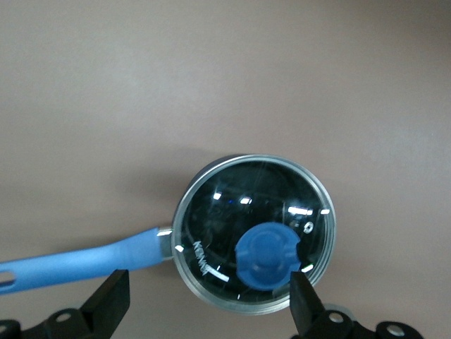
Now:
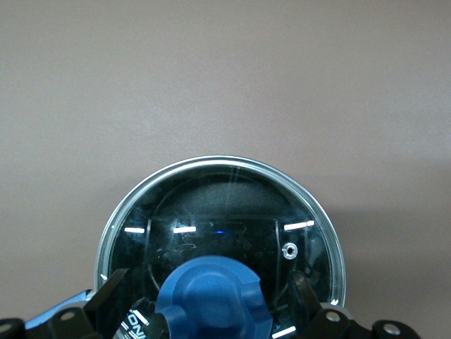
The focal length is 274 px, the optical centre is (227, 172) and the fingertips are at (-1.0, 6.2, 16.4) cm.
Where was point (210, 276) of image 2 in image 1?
[268, 234]
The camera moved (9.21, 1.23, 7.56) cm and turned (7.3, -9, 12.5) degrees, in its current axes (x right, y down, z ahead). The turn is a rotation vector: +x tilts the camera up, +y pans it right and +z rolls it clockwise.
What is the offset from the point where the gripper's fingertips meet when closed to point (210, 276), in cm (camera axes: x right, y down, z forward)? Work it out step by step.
In image 1: (268, 234)
Lens distortion: small
Corrected for the turn = (268, 234) rotated by (-7.3, 9, -12.5) degrees = (333, 259)
Shift in x = 333 - 210 = 123 px
Pixels from centre = 333 - 227 = 106 px
Depth = (focal length × move right - pixels from centre × move ahead) / shift = (274 × 9.21 - 106 × 7.56) / 123 = (2523.54 - 801.36) / 123 = 1722.18 / 123 = 14.0 cm
Right of the camera = (x - centre x) × depth / focal length = (210 - 227) × 14.0 / 274 = -0.9 cm
Down from the camera = (y - centre y) × depth / focal length = (276 - 172) × 14.0 / 274 = 5.3 cm
Offset = (right, down, depth) - fingertips = (-0.9, 5.3, 14.0) - (-1.0, 6.2, 16.4) = (0.1, -0.9, -2.4) cm
Would the fingertips close on that exact spot? maybe
